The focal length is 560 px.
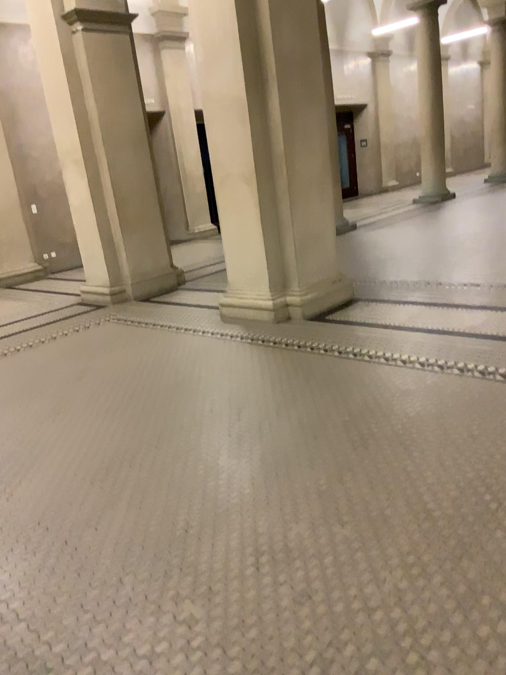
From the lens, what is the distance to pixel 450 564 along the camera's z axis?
1881 millimetres

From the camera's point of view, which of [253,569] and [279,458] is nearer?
[253,569]

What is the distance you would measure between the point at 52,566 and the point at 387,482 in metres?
1.38

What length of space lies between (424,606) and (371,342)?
2569 mm

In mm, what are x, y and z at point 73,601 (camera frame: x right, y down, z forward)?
(-618, 941, 1938)

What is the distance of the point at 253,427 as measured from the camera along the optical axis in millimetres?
3061

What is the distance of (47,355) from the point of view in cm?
490

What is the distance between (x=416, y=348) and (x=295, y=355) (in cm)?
87

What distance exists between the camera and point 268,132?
4785 millimetres

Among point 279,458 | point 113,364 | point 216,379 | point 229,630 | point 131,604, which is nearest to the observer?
point 229,630

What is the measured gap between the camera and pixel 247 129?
4.76 meters

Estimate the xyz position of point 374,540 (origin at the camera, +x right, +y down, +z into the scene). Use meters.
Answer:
(0.45, 0.77, 2.04)

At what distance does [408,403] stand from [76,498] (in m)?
1.79

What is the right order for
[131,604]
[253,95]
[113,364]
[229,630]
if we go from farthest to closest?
[253,95], [113,364], [131,604], [229,630]

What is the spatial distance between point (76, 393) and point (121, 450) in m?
1.10

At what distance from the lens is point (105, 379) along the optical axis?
4.12 metres

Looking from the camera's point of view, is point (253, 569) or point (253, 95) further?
point (253, 95)

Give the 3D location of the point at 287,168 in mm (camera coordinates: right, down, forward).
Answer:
(310, -1408, 4875)

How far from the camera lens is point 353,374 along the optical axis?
3631 mm

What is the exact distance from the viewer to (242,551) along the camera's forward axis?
2.07 metres

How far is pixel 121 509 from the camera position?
2.46 metres

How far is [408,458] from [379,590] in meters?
0.83

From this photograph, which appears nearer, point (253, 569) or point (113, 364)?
point (253, 569)
